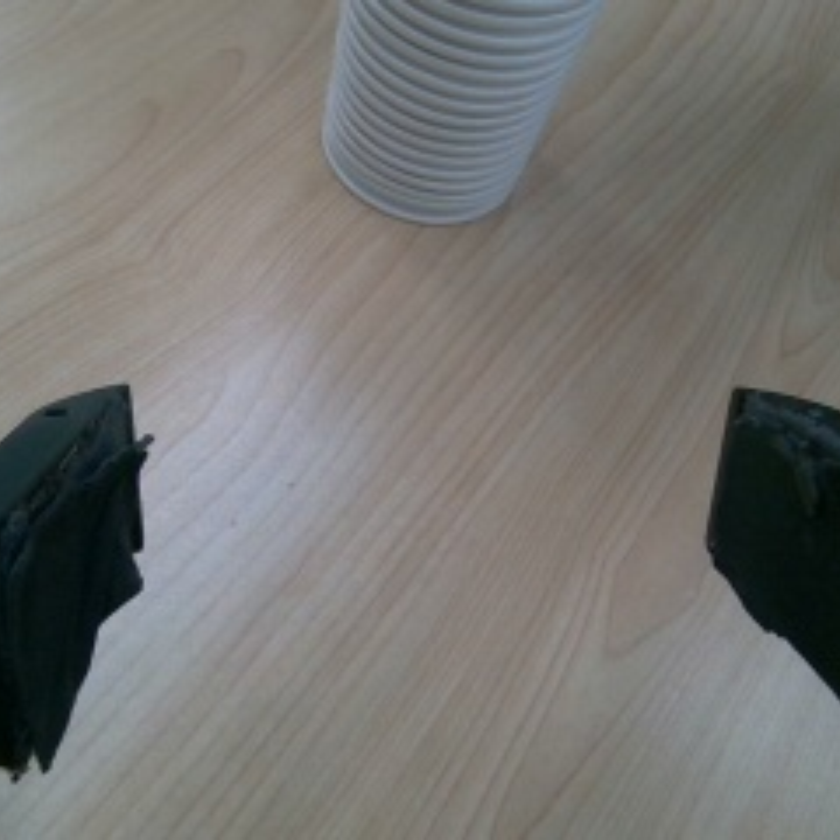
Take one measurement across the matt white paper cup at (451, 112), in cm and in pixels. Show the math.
Actual span ≈ 7.0 cm
Opposite edges: (327, 112), (547, 112)
Span in the image = 547 − 327 = 220 px
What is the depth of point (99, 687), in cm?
18.0
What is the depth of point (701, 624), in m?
0.210
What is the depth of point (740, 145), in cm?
30.0
